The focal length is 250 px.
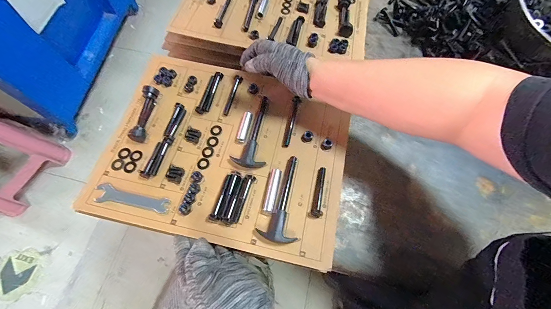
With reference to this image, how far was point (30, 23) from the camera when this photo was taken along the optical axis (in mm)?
1014

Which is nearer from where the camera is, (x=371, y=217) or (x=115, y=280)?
(x=371, y=217)

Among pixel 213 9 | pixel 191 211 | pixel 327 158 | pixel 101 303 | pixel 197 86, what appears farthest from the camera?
pixel 101 303

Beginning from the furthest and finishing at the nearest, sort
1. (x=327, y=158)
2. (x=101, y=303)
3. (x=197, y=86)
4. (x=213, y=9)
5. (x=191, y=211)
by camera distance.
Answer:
(x=101, y=303) > (x=213, y=9) > (x=197, y=86) > (x=327, y=158) > (x=191, y=211)

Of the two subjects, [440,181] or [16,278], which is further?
[16,278]

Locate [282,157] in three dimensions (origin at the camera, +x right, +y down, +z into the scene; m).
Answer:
(0.011, 0.004, 0.404)

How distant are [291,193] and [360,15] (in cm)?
41.0

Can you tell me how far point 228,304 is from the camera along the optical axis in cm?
25.1

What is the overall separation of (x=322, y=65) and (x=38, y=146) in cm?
133.6

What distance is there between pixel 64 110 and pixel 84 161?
0.258 metres

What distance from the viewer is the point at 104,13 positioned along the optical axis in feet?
4.477

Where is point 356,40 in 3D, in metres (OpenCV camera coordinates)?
(0.157, -0.222, 0.491)

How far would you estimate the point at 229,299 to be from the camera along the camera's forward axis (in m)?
0.254

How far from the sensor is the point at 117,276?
1.034 metres

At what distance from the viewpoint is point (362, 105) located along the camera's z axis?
14.02 inches

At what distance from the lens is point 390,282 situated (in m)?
0.368

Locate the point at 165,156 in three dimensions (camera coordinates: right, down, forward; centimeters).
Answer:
(-17.7, 0.4, 40.4)

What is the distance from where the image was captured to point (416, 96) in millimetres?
313

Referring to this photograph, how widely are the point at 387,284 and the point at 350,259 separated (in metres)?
0.059

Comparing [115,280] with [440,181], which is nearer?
[440,181]

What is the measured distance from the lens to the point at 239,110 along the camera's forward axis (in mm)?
438

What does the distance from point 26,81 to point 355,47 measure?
128.6cm

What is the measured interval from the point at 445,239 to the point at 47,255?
1.441 meters
